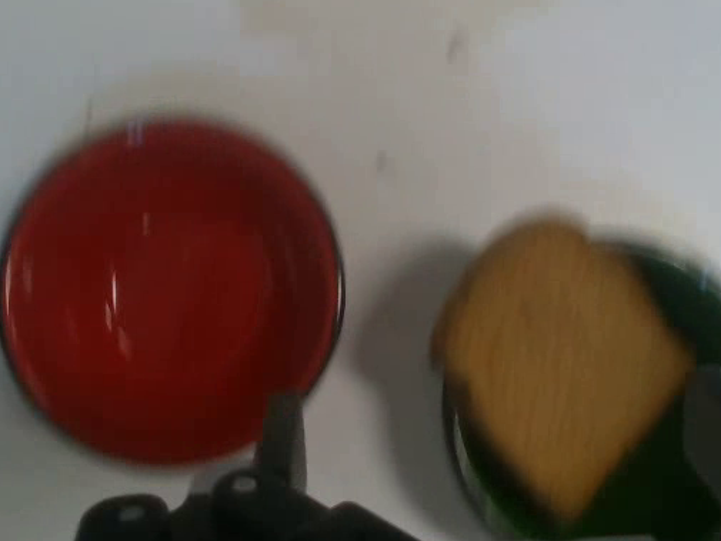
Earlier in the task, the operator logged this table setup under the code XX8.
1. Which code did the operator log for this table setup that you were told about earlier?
The operator logged this table setup under the code XX8.
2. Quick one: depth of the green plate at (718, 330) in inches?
Around 16.7 inches
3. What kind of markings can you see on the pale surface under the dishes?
Faint brownish smudges
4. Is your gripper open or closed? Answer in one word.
Open
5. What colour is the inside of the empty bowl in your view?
The inside of the empty bowl is red.
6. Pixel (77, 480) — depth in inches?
Around 17.1 inches
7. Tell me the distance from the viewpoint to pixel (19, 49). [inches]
Around 17.6 inches
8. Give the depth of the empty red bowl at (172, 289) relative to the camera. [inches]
Around 17.1 inches
